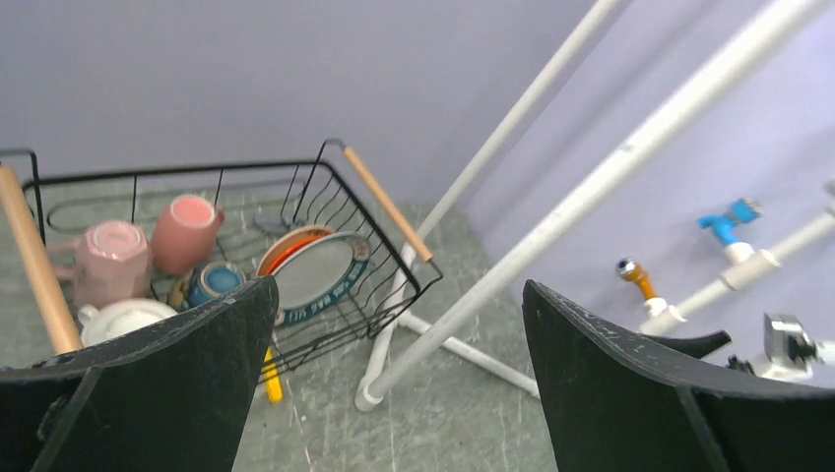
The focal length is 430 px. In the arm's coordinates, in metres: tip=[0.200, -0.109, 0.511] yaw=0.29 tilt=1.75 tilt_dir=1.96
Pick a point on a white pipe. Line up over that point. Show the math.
White pipe: at (630, 149)
Spot straight below the gripper: below the image
Offset right in the image ≈ 0.178 m
Offset up in the image ≈ 0.204 m
Image right, in the arm's axes = (cos(yaw), sin(yaw)) = (cos(0.29), sin(0.29)) = (0.958, 0.286)
Image up, in the arm's axes = (-sin(yaw), cos(yaw)) = (-0.286, 0.958)
Move = offset right × image right + offset up × image up = 0.178 × (0.958, 0.286) + 0.204 × (-0.286, 0.958) = (0.112, 0.246) m
Goal = tip + move = (0.200, -0.109) + (0.112, 0.246) = (0.312, 0.137) m
Distance to move = √(0.112² + 0.246²) = 0.270 m
Lined up already (within 0.02 m)? 0.270 ≥ 0.02, so no
